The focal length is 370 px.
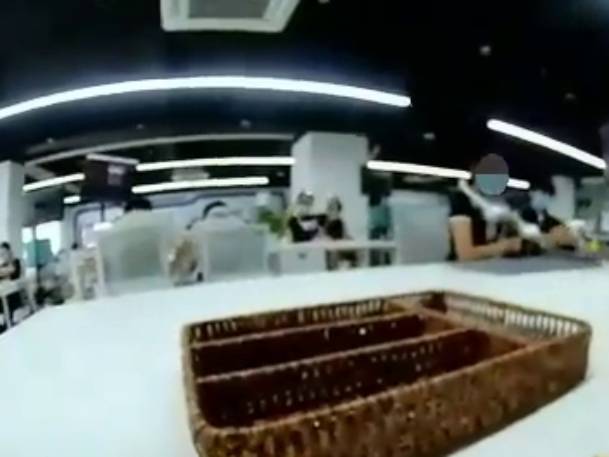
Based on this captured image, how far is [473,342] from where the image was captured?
0.291m

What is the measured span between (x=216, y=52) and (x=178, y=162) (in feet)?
7.098

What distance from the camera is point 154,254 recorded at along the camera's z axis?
6.677 ft

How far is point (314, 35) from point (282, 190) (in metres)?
2.461

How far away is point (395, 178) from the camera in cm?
438.8

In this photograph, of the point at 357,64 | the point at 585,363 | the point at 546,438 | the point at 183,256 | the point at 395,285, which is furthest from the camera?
the point at 357,64

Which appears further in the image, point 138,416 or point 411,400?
point 138,416

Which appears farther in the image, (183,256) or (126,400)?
(183,256)

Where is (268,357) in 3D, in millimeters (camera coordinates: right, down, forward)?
(-36, 114, 316)

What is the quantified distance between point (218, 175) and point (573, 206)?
181.44 inches

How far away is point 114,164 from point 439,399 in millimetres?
3151

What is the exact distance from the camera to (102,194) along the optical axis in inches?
103.63

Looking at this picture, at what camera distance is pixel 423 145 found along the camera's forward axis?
439.4 cm

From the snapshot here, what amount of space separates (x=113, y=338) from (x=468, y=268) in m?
1.054

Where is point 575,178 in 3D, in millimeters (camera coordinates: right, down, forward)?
(3254, -819, 3626)

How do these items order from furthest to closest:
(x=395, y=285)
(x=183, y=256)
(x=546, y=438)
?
(x=183, y=256)
(x=395, y=285)
(x=546, y=438)

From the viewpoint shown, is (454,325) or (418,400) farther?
(454,325)

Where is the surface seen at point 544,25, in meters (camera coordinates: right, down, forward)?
(1.699, -1.785, 2.141)

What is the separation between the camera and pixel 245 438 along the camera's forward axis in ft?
0.472

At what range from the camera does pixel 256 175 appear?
16.268 ft

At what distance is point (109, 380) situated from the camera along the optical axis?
342mm

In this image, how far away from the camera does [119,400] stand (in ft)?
0.958

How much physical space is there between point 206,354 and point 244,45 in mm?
3139
